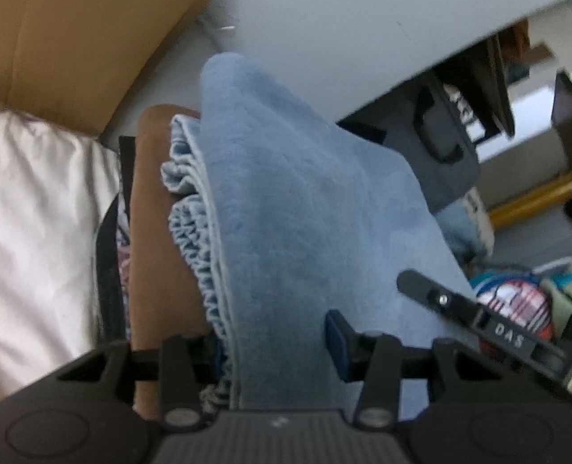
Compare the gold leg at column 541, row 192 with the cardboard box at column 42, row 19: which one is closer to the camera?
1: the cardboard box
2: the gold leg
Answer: 1
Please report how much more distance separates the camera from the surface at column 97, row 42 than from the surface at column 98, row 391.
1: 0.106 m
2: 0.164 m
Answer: 1
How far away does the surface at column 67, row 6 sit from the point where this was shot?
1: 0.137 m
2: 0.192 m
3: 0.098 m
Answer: 1
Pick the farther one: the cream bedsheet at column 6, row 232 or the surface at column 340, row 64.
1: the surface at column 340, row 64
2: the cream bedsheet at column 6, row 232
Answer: 1
